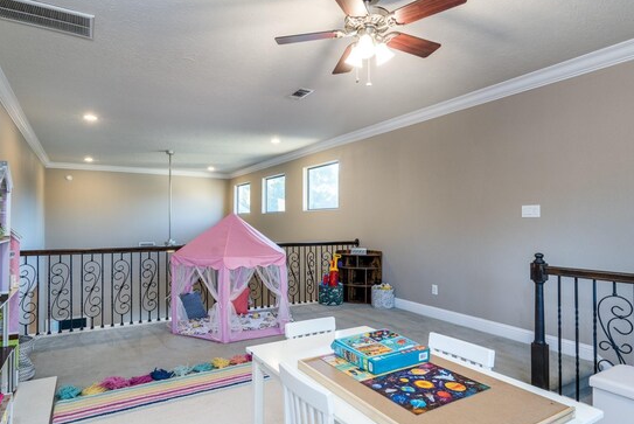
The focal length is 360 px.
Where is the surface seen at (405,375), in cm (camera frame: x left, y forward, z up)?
(-33, 137, -61)

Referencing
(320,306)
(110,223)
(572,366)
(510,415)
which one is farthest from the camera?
(110,223)

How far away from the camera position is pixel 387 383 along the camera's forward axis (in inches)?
51.1

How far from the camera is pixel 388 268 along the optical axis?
216 inches

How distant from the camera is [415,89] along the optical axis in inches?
160

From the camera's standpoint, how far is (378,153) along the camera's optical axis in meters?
5.62

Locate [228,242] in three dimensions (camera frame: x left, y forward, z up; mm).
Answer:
(998, 4024, -340)

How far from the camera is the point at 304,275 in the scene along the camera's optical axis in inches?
270

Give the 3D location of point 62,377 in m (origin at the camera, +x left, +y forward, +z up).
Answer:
(2.08, 2.85, -1.35)

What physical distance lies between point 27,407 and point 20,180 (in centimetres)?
387

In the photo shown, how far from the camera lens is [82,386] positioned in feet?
8.93

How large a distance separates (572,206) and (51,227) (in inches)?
378

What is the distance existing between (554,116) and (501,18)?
1474 millimetres

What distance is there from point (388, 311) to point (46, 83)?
4.89 metres

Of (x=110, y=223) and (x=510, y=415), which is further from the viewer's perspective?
(x=110, y=223)

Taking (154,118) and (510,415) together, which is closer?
(510,415)

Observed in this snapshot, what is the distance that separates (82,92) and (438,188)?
4359mm

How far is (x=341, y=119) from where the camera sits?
5223 millimetres

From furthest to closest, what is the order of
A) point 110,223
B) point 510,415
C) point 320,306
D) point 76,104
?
point 110,223 > point 320,306 > point 76,104 > point 510,415

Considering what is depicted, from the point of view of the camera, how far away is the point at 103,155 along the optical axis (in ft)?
24.4

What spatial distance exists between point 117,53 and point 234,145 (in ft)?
12.0

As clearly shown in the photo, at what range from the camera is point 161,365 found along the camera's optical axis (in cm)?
317
